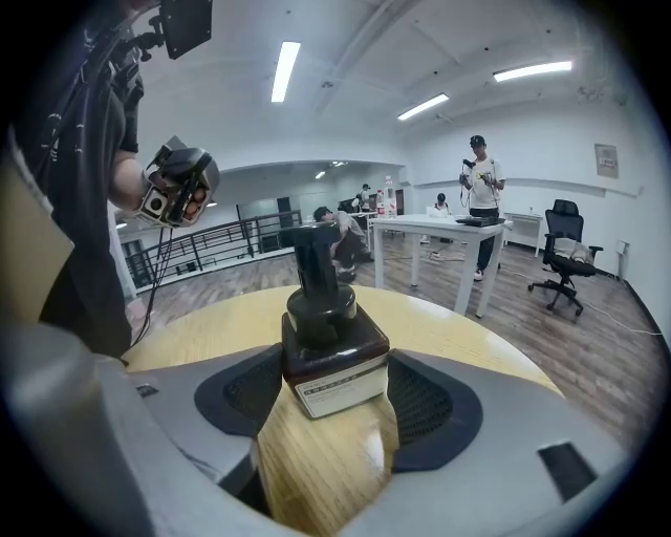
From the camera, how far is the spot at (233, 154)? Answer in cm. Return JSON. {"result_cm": 303.3}
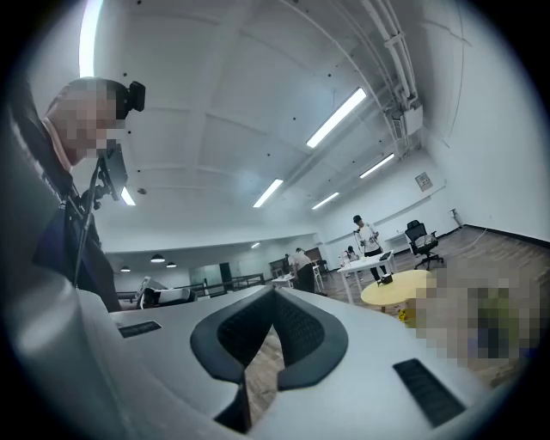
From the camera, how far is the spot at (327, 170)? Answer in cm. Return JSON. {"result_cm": 447.4}
